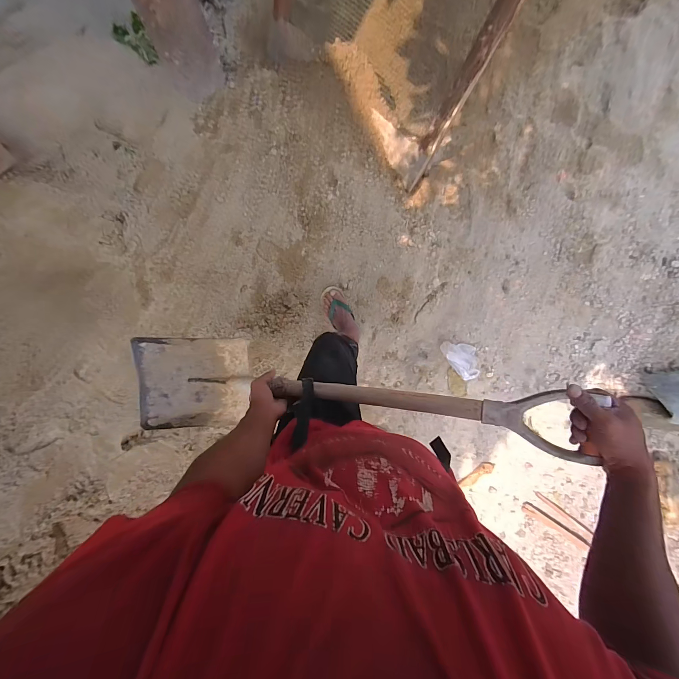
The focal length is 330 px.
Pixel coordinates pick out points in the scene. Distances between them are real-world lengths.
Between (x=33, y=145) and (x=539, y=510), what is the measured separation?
2479mm

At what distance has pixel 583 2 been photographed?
4.228 ft

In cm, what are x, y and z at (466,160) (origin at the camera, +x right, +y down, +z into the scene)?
(53.5, -75.6, 138.2)

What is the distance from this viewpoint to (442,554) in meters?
0.249

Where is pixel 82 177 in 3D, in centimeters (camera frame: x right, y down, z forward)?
(-101.6, -64.1, 131.6)

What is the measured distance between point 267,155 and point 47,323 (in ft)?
3.486

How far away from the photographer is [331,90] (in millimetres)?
1316

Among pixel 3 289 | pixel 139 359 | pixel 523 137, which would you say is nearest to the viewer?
pixel 139 359

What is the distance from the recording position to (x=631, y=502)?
1.393 feet

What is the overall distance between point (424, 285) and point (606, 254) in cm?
75.5

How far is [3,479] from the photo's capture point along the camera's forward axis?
42.95 inches

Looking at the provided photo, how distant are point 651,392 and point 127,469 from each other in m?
1.943

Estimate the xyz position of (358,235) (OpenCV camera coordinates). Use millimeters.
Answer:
(80, -429, 1360)

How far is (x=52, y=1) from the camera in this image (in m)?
1.266

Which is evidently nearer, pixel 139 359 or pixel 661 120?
pixel 139 359

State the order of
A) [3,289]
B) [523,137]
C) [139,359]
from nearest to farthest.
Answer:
[139,359]
[3,289]
[523,137]

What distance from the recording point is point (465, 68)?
1.046 meters

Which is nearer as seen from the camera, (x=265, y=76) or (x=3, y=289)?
(x=3, y=289)

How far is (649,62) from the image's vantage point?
1336 millimetres

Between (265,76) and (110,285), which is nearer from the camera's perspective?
(110,285)

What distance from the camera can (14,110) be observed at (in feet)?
4.215

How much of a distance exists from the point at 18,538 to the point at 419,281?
1674 millimetres

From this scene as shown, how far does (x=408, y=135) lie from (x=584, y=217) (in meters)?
0.828
